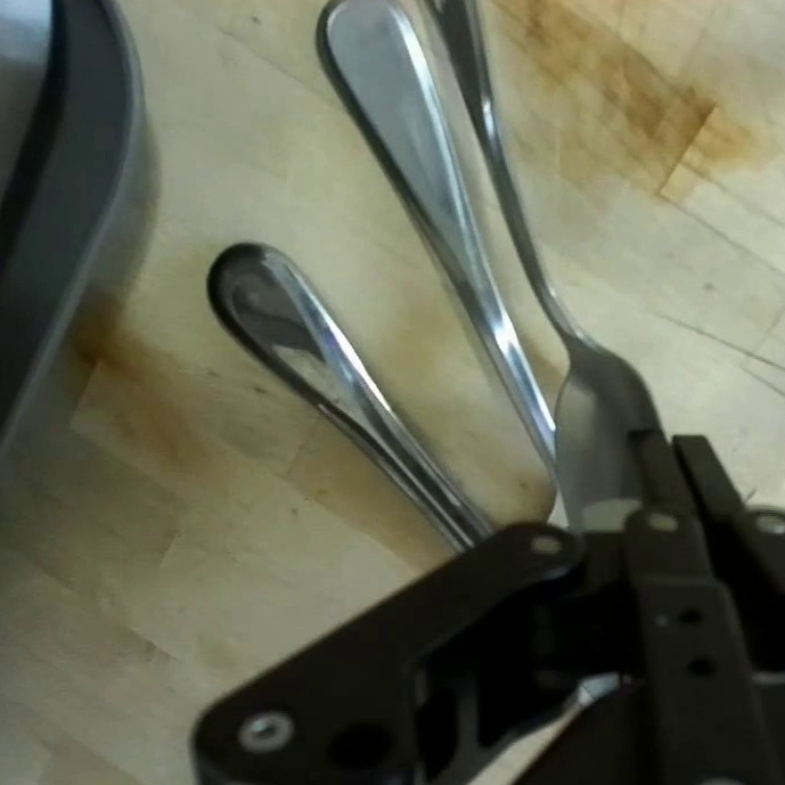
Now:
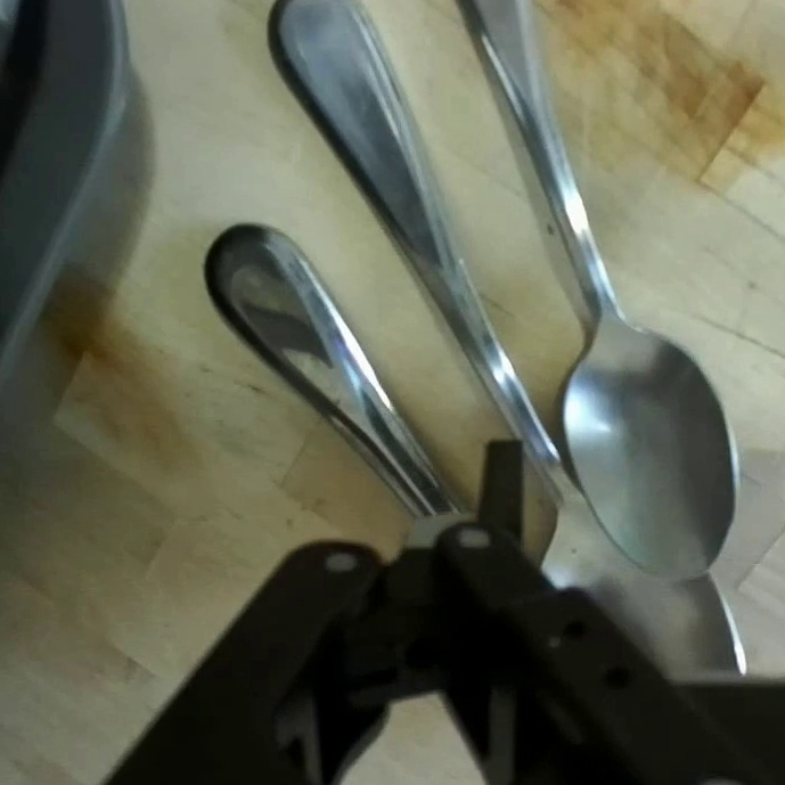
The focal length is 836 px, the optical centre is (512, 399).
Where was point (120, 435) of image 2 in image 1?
[134, 436]
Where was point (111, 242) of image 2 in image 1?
[120, 258]
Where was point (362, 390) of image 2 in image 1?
[358, 389]
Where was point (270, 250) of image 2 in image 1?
[267, 266]
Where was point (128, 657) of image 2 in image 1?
[146, 641]
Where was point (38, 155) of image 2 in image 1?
[64, 189]
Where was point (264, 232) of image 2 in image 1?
[261, 250]
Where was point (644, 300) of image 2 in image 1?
[613, 304]
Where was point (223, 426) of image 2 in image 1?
[231, 425]
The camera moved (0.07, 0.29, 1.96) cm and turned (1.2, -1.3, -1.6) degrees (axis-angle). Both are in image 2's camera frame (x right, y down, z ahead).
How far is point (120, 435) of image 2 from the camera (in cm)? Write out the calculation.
Match in image 1: (134, 436)
Lens distortion: small
With the camera's turn undone = (134, 436) rotated by (-1.2, 1.3, 1.6) degrees = (155, 443)
Disparity in x = 155 − 120 = 35 px
Pixels from centre = 155 − 512 = -357 px
Depth = (focal length × move right − pixels from centre × move ahead) ÷ disparity = (836 × 0.07 − (-357) × 1.96) ÷ 35 = (58.52 − (-699.72)) ÷ 35 = 758.24 ÷ 35 = 21.7 cm
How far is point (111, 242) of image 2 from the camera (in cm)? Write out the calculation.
Match in image 1: (120, 258)
Lens distortion: small
With the camera's turn undone = (120, 258) rotated by (-1.2, 1.3, 1.6) degrees = (148, 267)
Disparity in x = 148 − 111 = 37 px
Pixels from centre = 148 − 512 = -364 px
Depth = (focal length × move right − pixels from centre × move ahead) ÷ disparity = (836 × 0.07 − (-364) × 1.96) ÷ 37 = (58.52 − (-713.44)) ÷ 37 = 771.96 ÷ 37 = 20.9 cm
